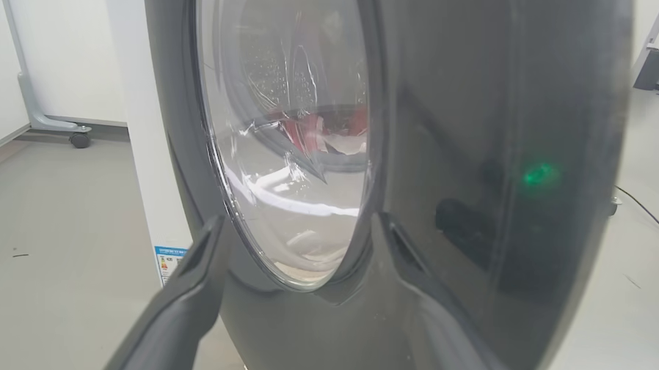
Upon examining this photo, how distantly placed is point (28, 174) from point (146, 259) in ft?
1.290

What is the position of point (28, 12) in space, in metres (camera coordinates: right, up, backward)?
(-0.707, 0.408, -0.759)

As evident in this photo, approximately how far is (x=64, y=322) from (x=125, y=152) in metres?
0.542

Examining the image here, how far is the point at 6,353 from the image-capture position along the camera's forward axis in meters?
0.426

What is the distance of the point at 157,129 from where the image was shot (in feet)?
1.384

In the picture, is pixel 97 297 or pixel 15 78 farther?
pixel 15 78

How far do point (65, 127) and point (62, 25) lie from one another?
26.5 centimetres

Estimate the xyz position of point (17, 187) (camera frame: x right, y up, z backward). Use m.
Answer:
(-0.662, -0.006, -0.692)

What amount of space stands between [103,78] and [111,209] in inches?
14.35

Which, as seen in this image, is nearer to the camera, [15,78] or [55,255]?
[55,255]

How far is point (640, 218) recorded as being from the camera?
1035 millimetres

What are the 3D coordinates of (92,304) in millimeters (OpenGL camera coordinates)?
(-371, -188, -525)

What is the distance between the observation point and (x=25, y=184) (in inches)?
27.95

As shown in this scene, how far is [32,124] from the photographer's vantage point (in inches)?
34.88

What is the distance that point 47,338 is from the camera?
46.1 centimetres

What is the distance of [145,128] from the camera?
0.423 meters

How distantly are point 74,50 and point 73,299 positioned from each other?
626mm

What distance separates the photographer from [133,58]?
0.384m

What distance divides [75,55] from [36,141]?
254 millimetres

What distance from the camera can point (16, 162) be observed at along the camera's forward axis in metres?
0.765
